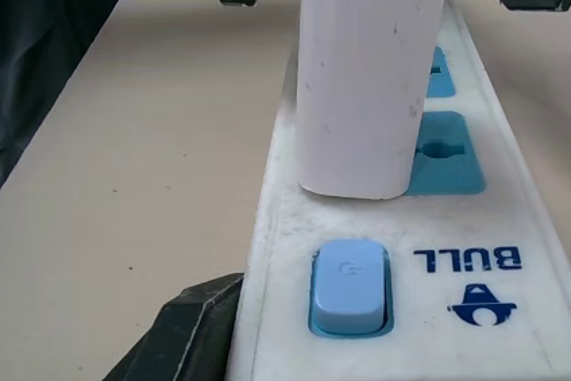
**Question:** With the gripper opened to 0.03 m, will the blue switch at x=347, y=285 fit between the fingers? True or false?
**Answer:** true

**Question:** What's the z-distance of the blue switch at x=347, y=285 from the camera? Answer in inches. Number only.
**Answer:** 3.2

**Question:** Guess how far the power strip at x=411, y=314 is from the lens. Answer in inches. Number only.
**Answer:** 3.2

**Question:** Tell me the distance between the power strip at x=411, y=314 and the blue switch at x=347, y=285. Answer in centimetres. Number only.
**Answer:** 1.1

